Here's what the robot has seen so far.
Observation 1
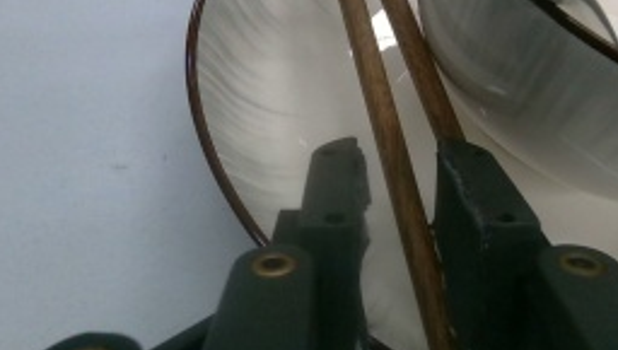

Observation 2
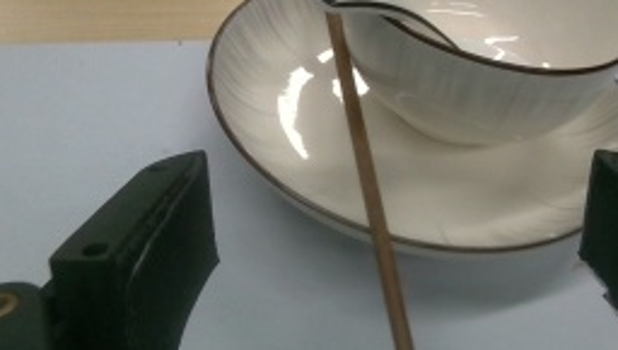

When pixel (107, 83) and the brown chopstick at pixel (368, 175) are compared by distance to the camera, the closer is the brown chopstick at pixel (368, 175).
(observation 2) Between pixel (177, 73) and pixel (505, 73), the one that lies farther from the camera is pixel (177, 73).
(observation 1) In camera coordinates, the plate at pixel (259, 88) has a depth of 144 millimeters.
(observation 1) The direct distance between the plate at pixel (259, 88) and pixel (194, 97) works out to 32 millimeters.
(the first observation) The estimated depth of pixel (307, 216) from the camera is 79 millimeters.
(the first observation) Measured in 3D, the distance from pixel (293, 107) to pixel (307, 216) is 74 millimeters.
